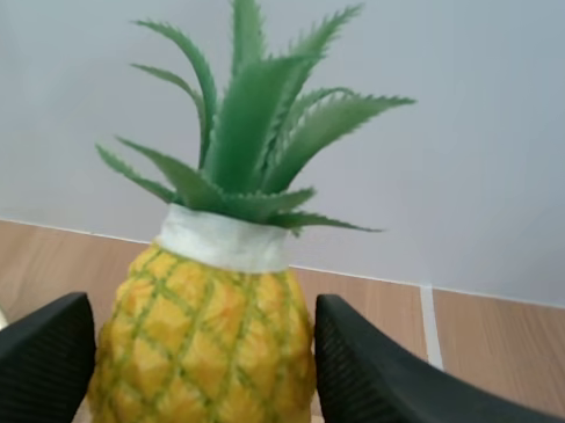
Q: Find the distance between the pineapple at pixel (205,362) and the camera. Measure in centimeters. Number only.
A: 10
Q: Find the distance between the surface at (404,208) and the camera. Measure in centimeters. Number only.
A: 38
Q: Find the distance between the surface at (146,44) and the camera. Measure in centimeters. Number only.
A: 29
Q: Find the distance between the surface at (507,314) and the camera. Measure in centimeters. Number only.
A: 45
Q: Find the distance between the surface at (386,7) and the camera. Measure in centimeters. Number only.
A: 26
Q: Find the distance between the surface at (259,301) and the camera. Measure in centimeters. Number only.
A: 10
